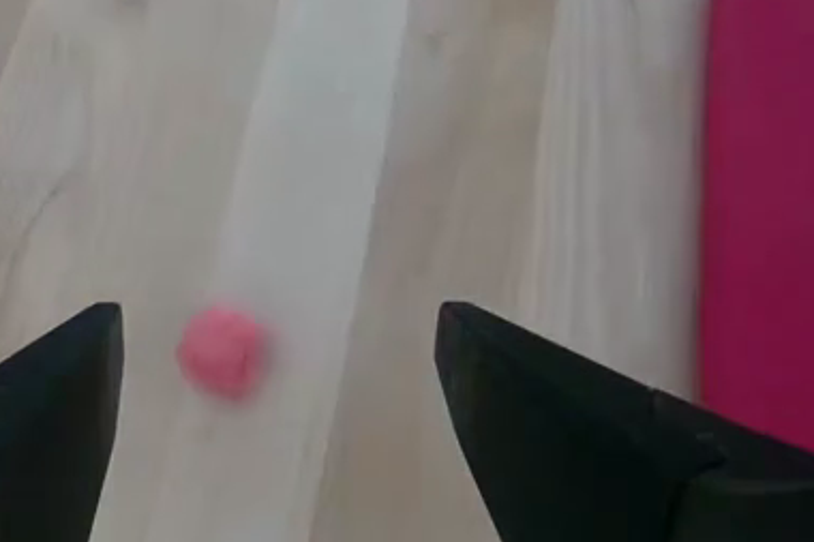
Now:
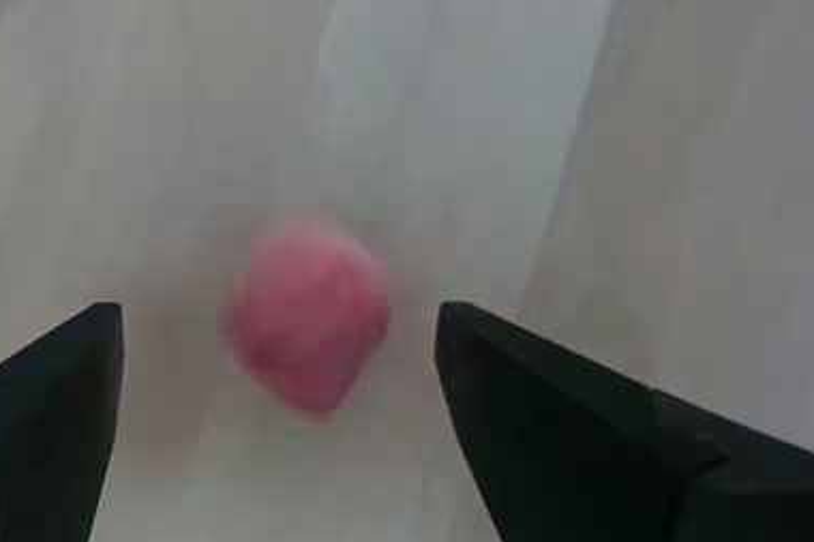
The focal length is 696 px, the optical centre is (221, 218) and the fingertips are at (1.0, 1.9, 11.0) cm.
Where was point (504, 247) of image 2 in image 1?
[327, 321]
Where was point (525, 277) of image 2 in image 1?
[343, 340]
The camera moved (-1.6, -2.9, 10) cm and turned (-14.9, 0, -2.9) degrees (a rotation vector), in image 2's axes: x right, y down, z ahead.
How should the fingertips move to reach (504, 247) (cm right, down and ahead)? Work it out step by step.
In image 1: (327, 321)
Lens distortion: small
Corrected for the turn = (327, 321) rotated by (14.9, 0, 2.9) degrees = (326, 144)
Shift in x = 326 - 504 = -178 px
Pixels from centre = 326 - 221 = 105 px
Depth = (focal length · move right - pixels from centre · move ahead) / shift = (696 · (-1.6) - 105 · 10) / (-178) = (-1113.6 - 1050) / (-178) = -2163.6 / (-178) = 12.2 cm
Right of the camera = (x - centre x) · depth / focal length = (504 - 221) · 12.2 / 696 = 5.0 cm
Down from the camera = (y - centre y) · depth / focal length = (247 - 218) · 12.2 / 696 = 0.5 cm
Offset = (right, down, depth) - fingertips = (5.0, 0.5, 12.2) - (1.0, 1.9, 11.0) = (4.0, -1.4, 1.2) cm
Would closing now pinch that exact spot? no
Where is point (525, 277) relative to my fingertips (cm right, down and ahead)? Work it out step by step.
In image 1: (343, 340)
Lens distortion: small
Corrected for the turn = (343, 340) rotated by (14.9, 0, 2.9) degrees = (340, 164)
Shift in x = 340 - 525 = -185 px
Pixels from centre = 340 - 221 = 119 px
Depth = (focal length · move right - pixels from centre · move ahead) / shift = (696 · (-1.6) - 119 · 10) / (-185) = (-1113.6 - 1190) / (-185) = -2303.6 / (-185) = 12.5 cm
Right of the camera = (x - centre x) · depth / focal length = (525 - 221) · 12.5 / 696 = 5.5 cm
Down from the camera = (y - centre y) · depth / focal length = (277 - 218) · 12.5 / 696 = 1.1 cm
Offset = (right, down, depth) - fingertips = (5.5, 1.1, 12.5) - (1.0, 1.9, 11.0) = (4.5, -0.8, 1.5) cm
Would closing now pinch that exact spot? no
